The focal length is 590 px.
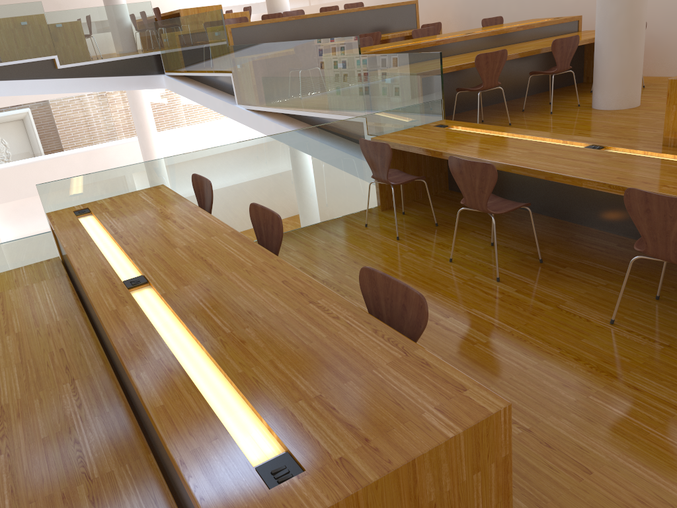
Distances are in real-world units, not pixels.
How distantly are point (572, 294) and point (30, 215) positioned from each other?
13720 millimetres

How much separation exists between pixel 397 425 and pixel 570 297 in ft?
6.64

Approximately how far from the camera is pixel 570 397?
238 centimetres

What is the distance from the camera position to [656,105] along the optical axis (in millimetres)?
5532

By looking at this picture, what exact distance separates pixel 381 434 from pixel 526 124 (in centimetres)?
467

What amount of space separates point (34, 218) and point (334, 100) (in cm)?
1056

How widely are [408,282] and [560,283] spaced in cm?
86

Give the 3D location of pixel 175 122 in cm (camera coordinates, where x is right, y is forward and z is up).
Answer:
(-412, 1482, 333)

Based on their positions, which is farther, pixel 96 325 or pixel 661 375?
pixel 96 325

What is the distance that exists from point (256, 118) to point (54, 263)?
4.37 m

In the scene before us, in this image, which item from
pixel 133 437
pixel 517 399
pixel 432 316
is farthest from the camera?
pixel 432 316

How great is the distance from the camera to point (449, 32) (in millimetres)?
9771

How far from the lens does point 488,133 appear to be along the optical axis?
172 inches

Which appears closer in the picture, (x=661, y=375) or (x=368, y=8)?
(x=661, y=375)

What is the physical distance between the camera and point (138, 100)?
40.1ft

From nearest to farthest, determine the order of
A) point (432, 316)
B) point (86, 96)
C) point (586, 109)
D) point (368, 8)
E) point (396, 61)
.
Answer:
point (432, 316) → point (396, 61) → point (586, 109) → point (368, 8) → point (86, 96)

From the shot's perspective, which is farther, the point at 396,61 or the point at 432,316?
the point at 396,61

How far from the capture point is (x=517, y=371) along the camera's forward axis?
102 inches

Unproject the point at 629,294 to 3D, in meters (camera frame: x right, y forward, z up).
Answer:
(1.53, 3.09, -0.21)

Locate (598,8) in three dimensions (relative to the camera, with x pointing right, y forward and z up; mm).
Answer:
(2398, 5405, 2264)

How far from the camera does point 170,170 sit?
4.08 metres

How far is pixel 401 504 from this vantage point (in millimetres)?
1344

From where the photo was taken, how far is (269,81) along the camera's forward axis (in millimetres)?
7166
